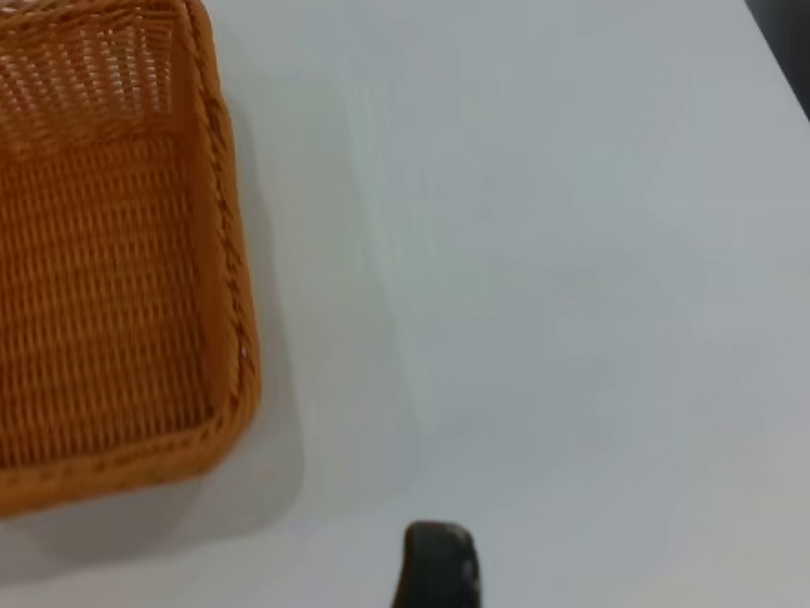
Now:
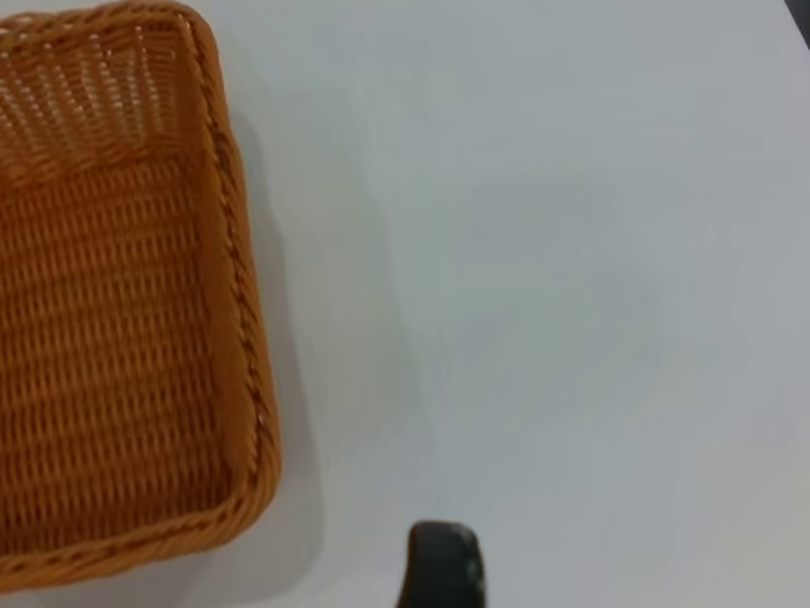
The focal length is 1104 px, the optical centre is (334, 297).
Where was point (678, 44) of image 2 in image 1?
[645, 37]
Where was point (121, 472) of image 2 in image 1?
[111, 417]
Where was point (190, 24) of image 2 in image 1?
[186, 4]
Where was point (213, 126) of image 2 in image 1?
[205, 93]
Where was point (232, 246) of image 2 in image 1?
[220, 198]
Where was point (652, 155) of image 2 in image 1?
[619, 135]
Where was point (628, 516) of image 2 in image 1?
[591, 458]
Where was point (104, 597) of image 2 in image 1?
[92, 532]
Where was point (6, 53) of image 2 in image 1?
[13, 31]
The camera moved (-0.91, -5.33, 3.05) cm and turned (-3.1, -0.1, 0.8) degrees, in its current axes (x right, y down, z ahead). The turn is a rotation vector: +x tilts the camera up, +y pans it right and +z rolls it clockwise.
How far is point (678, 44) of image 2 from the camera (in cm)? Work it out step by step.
In image 1: (645, 37)
Lens distortion: small
Without the rotation = (645, 37) rotated by (3.1, 0.1, -0.8) degrees = (647, -31)
Shift in y = -31 - 44 = -75 px
Pixels from centre = -31 - 297 = -328 px
Depth = (focal length * move down - pixels from centre * move ahead) / shift = (1104 * (-5.33) - (-328) * 3.05) / (-75) = (-5884.32 - (-1000.4)) / (-75) = -4883.92 / (-75) = 65.1 cm
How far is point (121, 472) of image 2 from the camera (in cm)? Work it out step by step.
In image 1: (111, 417)
Lens distortion: small
Without the rotation = (111, 417) rotated by (3.1, 0.1, -0.8) degrees = (115, 360)
Shift in y = 360 - 472 = -112 px
Pixels from centre = 360 - 297 = 63 px
Depth = (focal length * move down - pixels from centre * move ahead) / shift = (1104 * (-5.33) - 63 * 3.05) / (-112) = (-5884.32 - 192.15) / (-112) = -6076.47 / (-112) = 54.3 cm
